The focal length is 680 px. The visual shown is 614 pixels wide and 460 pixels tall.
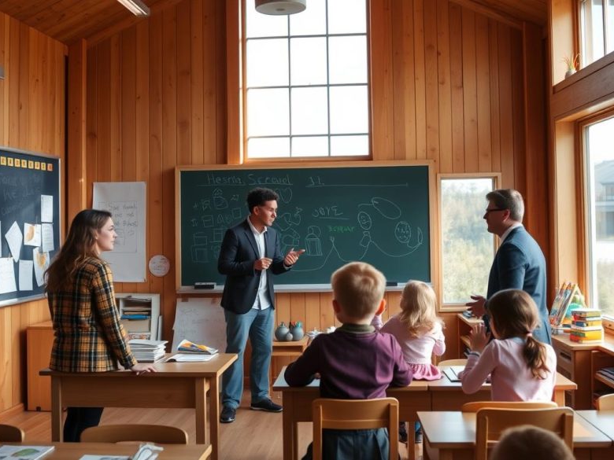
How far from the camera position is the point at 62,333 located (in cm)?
317

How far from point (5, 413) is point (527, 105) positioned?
4850 millimetres

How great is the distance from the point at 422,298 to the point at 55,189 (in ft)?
12.4

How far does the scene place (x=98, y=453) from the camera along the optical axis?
2.12 m

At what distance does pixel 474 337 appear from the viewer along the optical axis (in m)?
2.89

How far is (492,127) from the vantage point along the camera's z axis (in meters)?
5.86

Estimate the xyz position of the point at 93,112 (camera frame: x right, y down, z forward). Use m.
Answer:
(-1.95, -1.08, 6.18)

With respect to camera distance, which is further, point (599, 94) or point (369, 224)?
point (369, 224)

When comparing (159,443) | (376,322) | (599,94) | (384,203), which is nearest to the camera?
(159,443)

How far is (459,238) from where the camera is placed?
5887 millimetres

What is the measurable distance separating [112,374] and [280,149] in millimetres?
3303

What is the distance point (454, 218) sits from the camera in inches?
232

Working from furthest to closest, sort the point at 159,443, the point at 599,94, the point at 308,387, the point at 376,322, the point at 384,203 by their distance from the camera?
the point at 384,203, the point at 599,94, the point at 376,322, the point at 308,387, the point at 159,443

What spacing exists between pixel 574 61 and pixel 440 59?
1.10 meters

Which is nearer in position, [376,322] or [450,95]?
[376,322]

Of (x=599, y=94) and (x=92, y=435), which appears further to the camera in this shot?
(x=599, y=94)

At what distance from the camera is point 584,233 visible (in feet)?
17.7

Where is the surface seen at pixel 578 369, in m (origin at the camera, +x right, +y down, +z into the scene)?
(1.81, 0.93, 4.58)

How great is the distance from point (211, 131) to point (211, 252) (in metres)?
1.07

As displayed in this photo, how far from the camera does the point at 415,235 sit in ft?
19.1

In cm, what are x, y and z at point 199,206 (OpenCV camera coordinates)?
(-94, -21, 596)

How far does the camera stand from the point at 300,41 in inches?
242

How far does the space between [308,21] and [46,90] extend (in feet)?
7.78
